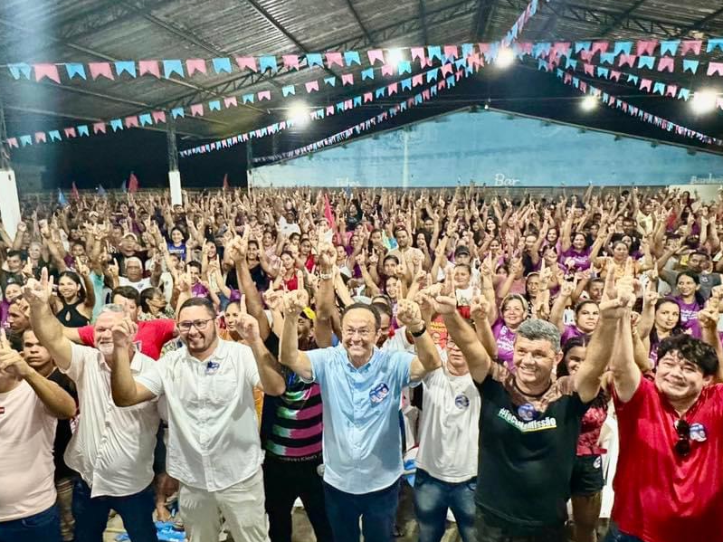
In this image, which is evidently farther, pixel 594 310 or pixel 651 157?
pixel 651 157

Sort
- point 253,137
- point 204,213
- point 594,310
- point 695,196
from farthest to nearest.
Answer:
1. point 253,137
2. point 695,196
3. point 204,213
4. point 594,310

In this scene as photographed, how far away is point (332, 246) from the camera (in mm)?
3491

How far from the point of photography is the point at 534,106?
20.7 meters

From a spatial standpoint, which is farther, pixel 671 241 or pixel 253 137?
pixel 253 137

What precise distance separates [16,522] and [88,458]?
1.42 feet

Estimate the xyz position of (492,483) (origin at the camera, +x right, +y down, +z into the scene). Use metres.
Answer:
(0.61, 1.02, 2.52)

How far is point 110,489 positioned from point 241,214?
9620 mm

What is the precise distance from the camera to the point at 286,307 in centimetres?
257

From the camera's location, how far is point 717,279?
5.94 meters

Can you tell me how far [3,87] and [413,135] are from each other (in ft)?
45.2

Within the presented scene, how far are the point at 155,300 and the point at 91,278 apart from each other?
53.4 inches

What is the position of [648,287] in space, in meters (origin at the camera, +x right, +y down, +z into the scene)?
(1.96, 0.13, 3.79)

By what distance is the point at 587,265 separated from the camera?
6615 mm

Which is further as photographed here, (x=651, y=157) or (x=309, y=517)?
(x=651, y=157)

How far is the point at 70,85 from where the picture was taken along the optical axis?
1354 cm

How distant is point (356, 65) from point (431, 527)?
16.5 meters

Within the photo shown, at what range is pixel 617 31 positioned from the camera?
47.6 feet

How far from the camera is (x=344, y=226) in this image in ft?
36.2

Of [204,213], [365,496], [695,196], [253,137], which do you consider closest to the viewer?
[365,496]

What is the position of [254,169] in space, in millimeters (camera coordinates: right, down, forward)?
(-4792, -4382, 23681)

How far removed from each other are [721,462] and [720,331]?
2.27 meters

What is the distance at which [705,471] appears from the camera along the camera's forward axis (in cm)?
231
